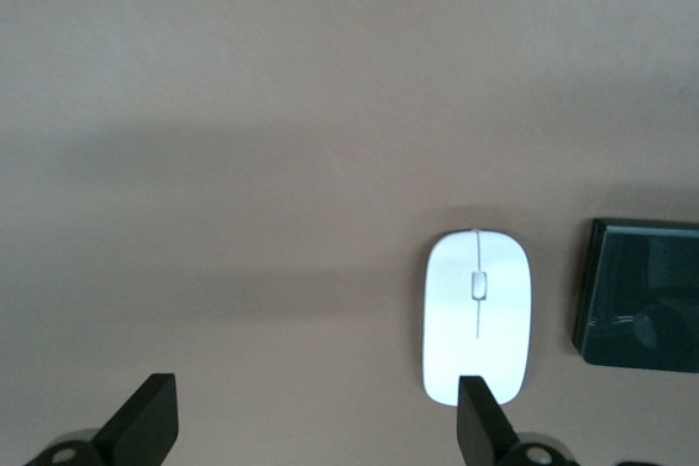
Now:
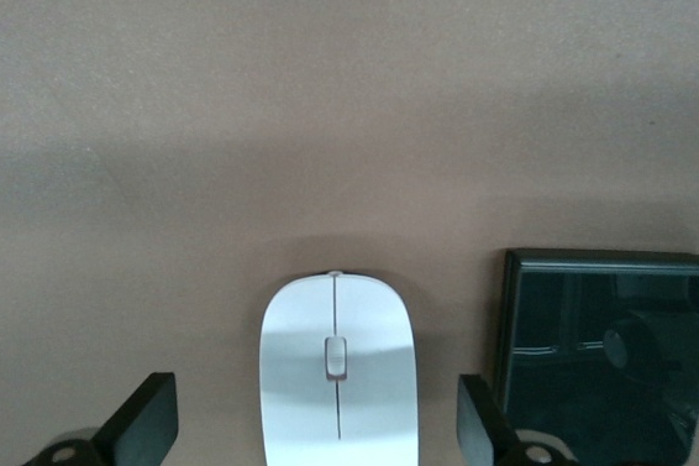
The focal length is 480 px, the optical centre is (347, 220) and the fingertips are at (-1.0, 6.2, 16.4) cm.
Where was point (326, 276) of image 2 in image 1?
[470, 231]
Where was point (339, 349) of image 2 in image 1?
[481, 280]
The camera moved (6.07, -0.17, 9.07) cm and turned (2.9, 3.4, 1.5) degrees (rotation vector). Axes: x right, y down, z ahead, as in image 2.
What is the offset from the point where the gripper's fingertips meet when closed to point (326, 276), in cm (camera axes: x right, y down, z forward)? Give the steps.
Same point in image 1: (470, 231)
Lens distortion: small
Corrected for the turn = (470, 231) rotated by (-2.9, -3.4, -1.5) degrees = (441, 252)
Shift in x = 441 − 326 = 115 px
Pixels from centre = 441 − 347 = 94 px
Depth = (focal length × move right − pixels from centre × move ahead) / shift = (480 × 6.07 − 94 × 9.07) / 115 = (2913.6 − 852.58) / 115 = 2061.02 / 115 = 17.9 cm
Right of the camera = (x − centre x) × depth / focal length = (326 − 347) × 17.9 / 480 = -0.8 cm
Down from the camera = (y − centre y) × depth / focal length = (276 − 220) × 17.9 / 480 = 2.1 cm
Offset = (right, down, depth) − fingertips = (-0.8, 2.1, 17.9) − (-1.0, 6.2, 16.4) = (0.2, -4.1, 1.5) cm
Is that point where the fingertips would close? no
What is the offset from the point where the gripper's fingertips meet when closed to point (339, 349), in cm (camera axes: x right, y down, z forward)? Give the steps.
Same point in image 1: (481, 280)
Lens distortion: small
Corrected for the turn = (481, 280) rotated by (-2.9, -3.4, -1.5) degrees = (453, 301)
Shift in x = 453 − 339 = 114 px
Pixels from centre = 453 − 347 = 106 px
Depth = (focal length × move right − pixels from centre × move ahead) / shift = (480 × 6.07 − 106 × 9.07) / 114 = (2913.6 − 961.42) / 114 = 1952.18 / 114 = 17.1 cm
Right of the camera = (x − centre x) × depth / focal length = (339 − 347) × 17.1 / 480 = -0.3 cm
Down from the camera = (y − centre y) × depth / focal length = (349 − 220) × 17.1 / 480 = 4.6 cm
Offset = (right, down, depth) − fingertips = (-0.3, 4.6, 17.1) − (-1.0, 6.2, 16.4) = (0.7, -1.6, 0.7) cm
Is that point where the fingertips would close? maybe
